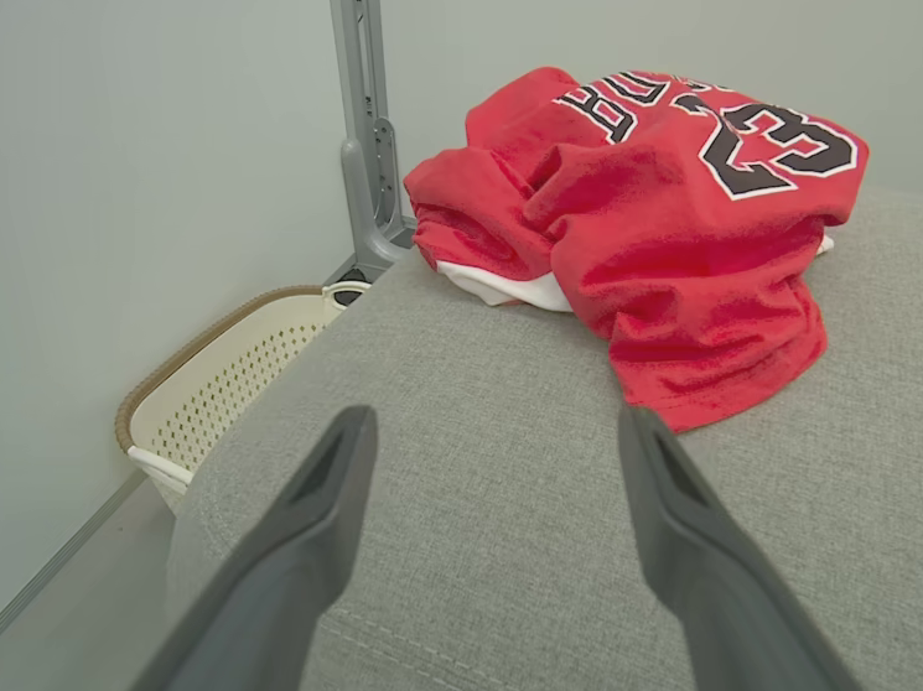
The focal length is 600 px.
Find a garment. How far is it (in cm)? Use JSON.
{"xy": [667, 233], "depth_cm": 27.3}
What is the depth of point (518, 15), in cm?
77.8
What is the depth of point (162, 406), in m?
0.588
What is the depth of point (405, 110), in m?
0.932
